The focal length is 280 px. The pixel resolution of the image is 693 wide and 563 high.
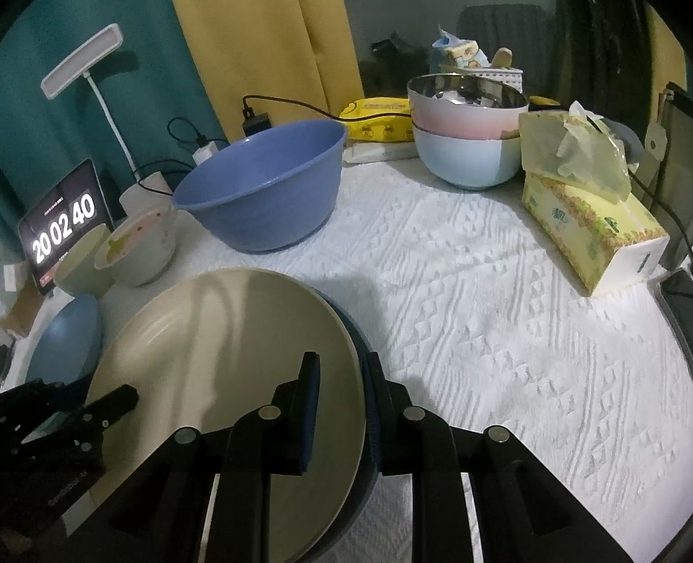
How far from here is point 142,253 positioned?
0.750 feet

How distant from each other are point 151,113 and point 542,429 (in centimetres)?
58.3

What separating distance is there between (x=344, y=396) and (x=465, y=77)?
12.53 inches

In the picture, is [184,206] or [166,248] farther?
[166,248]

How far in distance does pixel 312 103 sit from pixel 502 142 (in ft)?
0.95

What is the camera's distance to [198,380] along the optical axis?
0.16 m

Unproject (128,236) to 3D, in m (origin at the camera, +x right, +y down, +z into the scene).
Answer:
(-0.290, -0.061, 0.287)

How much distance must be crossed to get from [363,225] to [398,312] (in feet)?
0.34

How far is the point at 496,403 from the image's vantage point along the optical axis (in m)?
0.12

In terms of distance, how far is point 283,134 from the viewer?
269mm

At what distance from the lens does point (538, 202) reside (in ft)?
0.62

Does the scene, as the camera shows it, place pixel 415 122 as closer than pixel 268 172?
Yes

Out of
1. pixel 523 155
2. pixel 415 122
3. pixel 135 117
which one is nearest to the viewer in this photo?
pixel 523 155

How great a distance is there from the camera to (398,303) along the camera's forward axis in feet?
0.60

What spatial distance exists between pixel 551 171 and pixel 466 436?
19.9 cm

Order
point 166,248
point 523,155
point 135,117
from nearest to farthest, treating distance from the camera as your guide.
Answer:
point 523,155 → point 166,248 → point 135,117

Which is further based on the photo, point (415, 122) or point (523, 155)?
point (415, 122)

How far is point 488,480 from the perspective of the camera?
0.05m

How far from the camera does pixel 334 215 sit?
0.897 ft

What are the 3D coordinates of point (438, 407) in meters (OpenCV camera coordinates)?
(0.049, 0.067, 0.131)

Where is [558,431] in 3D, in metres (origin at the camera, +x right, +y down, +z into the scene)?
(0.114, 0.079, 0.101)

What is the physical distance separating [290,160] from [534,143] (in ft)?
0.79

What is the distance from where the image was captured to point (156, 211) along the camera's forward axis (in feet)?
0.97
